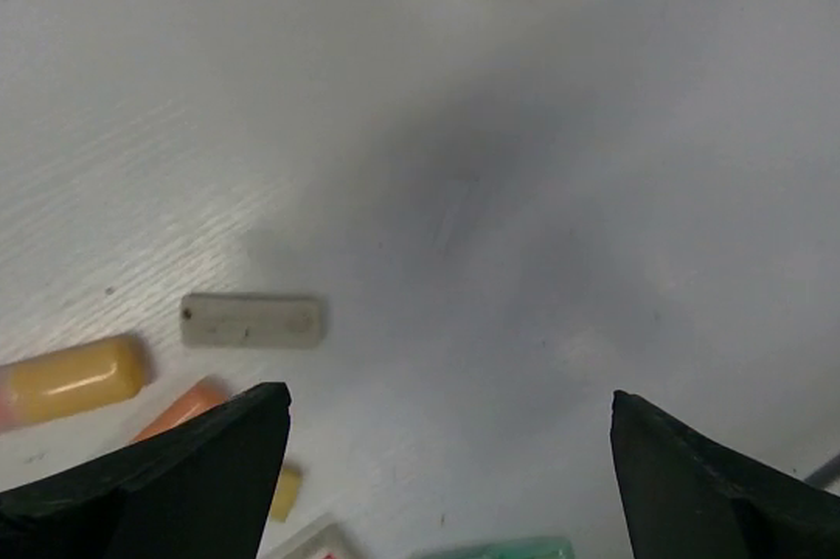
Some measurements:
| claw tip to the orange-capped highlighter at (69, 382) distance | 0.17 m. |
